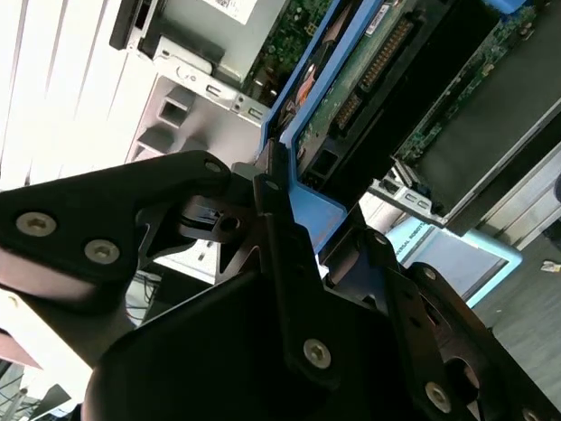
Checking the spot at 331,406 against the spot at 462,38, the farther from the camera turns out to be the spot at 462,38.
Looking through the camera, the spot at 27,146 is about 492mm away.
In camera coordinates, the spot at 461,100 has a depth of 437mm.
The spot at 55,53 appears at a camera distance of 427mm.
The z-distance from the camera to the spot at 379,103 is 123mm.
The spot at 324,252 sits 144mm from the camera.
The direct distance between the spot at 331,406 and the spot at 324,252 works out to 81mm.
